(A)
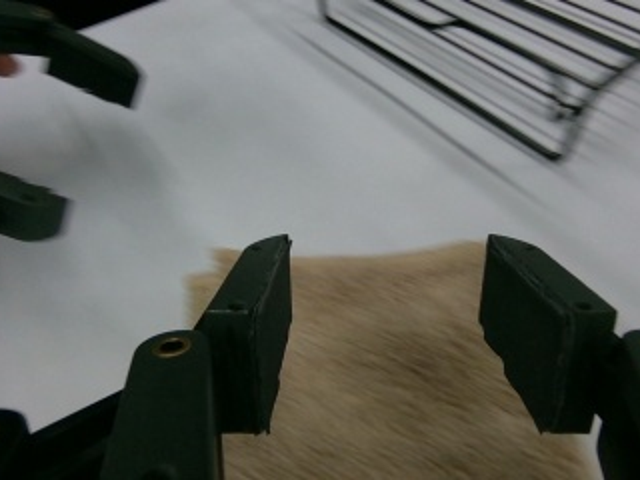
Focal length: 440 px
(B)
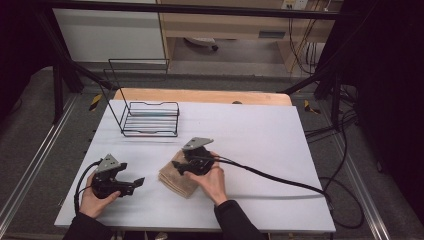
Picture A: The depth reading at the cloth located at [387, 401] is one hundred forty-seven millimetres.
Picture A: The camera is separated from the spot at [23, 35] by two hundred millimetres.
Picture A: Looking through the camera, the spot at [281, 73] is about two hundred eighty millimetres away.
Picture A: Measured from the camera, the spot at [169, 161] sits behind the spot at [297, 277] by sixty-four millimetres.
